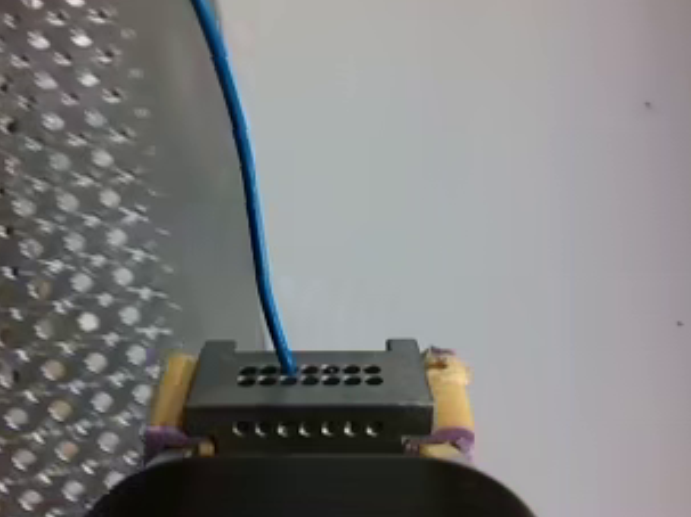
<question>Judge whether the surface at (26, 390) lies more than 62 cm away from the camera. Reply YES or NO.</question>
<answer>NO</answer>
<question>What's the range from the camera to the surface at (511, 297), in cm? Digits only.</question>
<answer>42</answer>
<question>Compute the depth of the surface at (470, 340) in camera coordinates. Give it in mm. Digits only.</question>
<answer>414</answer>
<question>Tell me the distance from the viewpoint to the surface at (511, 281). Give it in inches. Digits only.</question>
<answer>17</answer>
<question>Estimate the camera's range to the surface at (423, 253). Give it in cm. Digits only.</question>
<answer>40</answer>
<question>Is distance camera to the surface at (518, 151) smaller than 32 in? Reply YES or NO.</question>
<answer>YES</answer>
